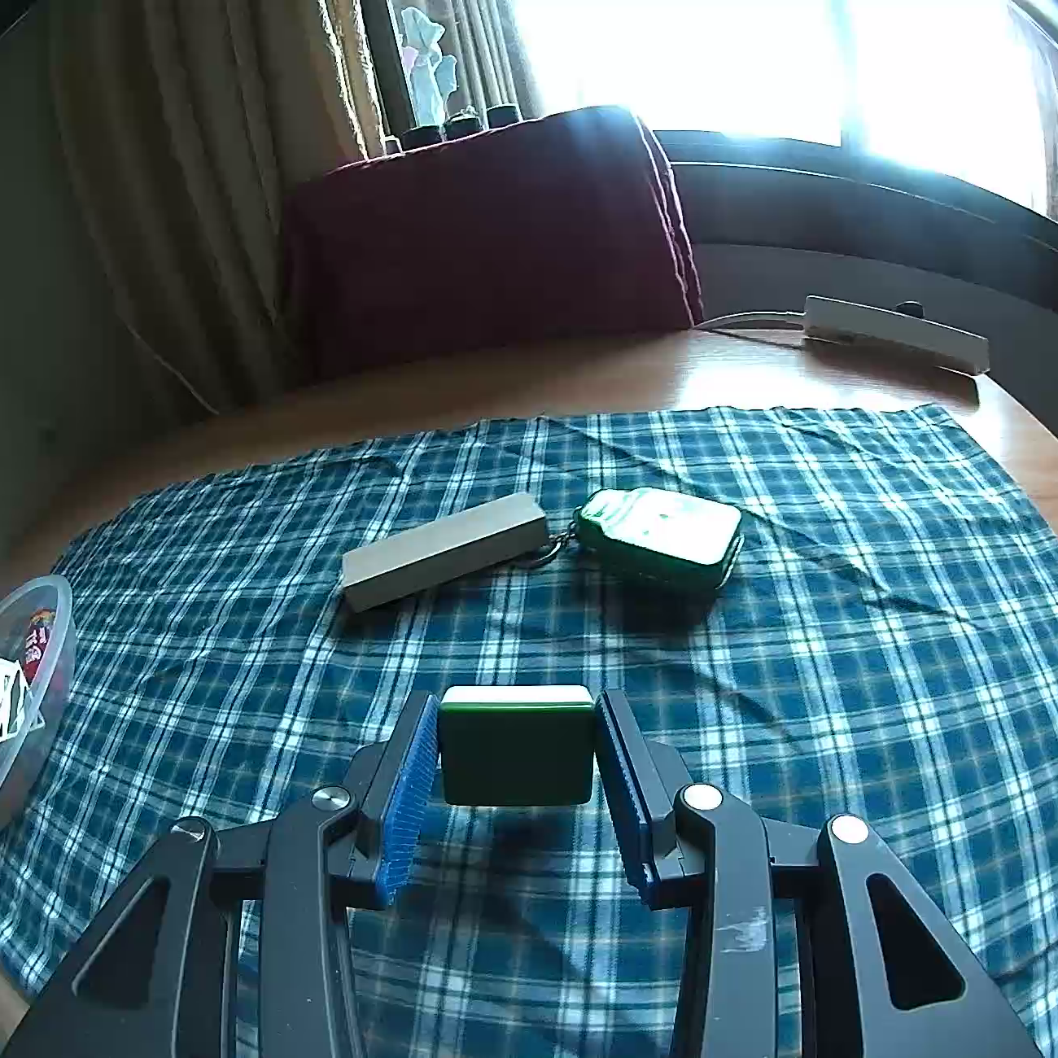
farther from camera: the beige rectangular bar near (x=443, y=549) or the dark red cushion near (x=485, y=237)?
The dark red cushion is farther.
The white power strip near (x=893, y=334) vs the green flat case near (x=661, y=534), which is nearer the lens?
Should be the green flat case.
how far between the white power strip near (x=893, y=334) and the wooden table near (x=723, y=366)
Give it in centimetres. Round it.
18 cm or so.
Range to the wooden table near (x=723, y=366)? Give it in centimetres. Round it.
The camera is 34 cm from the wooden table near (x=723, y=366).
